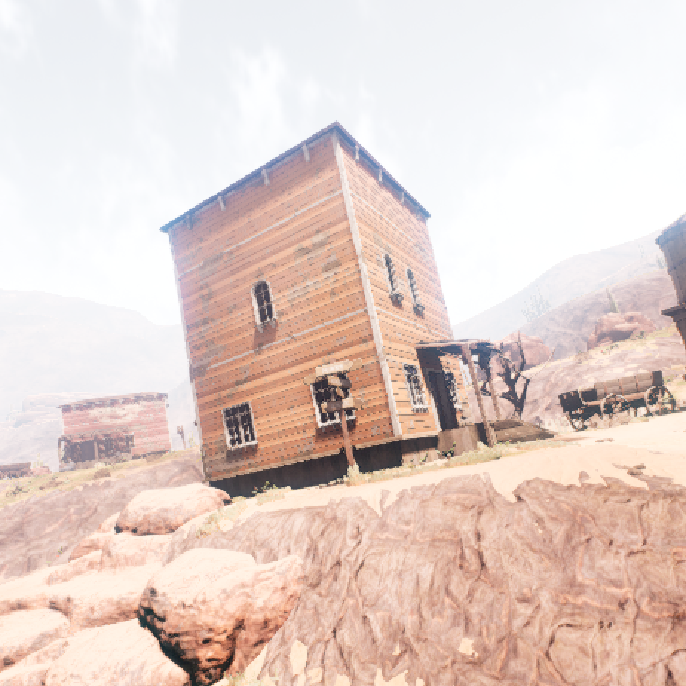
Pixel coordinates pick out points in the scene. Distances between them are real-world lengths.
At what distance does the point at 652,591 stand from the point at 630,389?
1330cm

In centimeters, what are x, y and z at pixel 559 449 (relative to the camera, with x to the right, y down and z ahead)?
(387, 191, 822)

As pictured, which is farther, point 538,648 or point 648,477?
point 648,477

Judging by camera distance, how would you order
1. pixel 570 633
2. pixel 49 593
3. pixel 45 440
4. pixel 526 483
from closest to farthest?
pixel 570 633 < pixel 526 483 < pixel 49 593 < pixel 45 440

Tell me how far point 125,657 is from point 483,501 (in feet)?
19.9

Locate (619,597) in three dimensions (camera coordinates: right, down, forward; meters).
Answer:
(2.98, 2.74, 4.78)

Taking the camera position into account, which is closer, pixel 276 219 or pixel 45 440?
pixel 276 219

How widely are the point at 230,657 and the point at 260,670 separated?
64 cm

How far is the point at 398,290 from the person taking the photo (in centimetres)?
1693

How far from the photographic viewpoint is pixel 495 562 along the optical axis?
5914mm

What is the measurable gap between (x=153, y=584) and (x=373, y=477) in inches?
186

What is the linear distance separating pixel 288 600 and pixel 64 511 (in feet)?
105

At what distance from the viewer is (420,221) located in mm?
22195

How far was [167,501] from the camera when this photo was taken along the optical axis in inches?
474

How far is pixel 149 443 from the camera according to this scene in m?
51.1

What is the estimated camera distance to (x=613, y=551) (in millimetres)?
5204

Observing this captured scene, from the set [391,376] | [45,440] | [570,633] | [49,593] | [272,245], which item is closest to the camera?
[570,633]

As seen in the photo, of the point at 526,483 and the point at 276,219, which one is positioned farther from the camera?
the point at 276,219

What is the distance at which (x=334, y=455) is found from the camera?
14.7 meters

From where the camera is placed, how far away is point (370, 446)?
45.9ft

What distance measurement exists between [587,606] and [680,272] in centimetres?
1533

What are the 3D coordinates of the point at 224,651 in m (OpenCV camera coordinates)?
(-1.79, 4.67, 6.85)

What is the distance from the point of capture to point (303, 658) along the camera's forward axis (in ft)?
20.9
